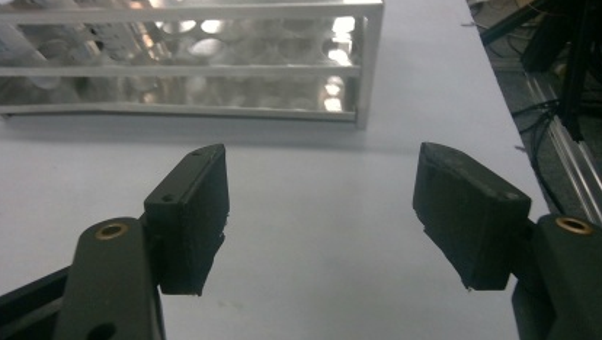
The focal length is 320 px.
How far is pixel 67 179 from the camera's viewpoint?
177 mm

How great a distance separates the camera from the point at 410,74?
210mm

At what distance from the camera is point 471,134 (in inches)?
6.91

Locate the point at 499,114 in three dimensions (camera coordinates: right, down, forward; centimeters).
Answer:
(11.6, -3.3, 18.4)

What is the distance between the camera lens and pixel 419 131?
17.9cm

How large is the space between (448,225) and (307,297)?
0.070 metres

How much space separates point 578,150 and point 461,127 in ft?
3.906

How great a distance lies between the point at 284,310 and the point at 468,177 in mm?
90

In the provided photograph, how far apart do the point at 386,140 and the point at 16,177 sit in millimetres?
213

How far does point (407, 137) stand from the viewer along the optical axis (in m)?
0.177

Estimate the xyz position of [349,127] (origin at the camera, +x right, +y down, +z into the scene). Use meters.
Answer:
(0.028, -0.025, 0.184)

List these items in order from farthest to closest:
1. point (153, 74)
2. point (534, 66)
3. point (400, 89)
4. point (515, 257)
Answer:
point (534, 66) → point (400, 89) → point (153, 74) → point (515, 257)

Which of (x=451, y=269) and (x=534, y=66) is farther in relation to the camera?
(x=534, y=66)

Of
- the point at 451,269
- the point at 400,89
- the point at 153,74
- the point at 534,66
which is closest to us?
the point at 451,269

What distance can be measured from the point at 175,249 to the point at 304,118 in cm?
12.7

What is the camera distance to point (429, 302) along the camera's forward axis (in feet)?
0.417

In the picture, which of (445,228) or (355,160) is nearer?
(445,228)

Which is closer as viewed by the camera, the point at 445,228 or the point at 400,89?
the point at 445,228

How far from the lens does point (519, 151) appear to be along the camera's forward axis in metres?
0.168

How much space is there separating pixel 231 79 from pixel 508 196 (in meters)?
0.146

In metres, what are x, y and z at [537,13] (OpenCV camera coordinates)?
(0.842, -0.557, 1.119)

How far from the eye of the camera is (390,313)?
0.413 ft

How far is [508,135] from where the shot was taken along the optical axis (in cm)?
17.4
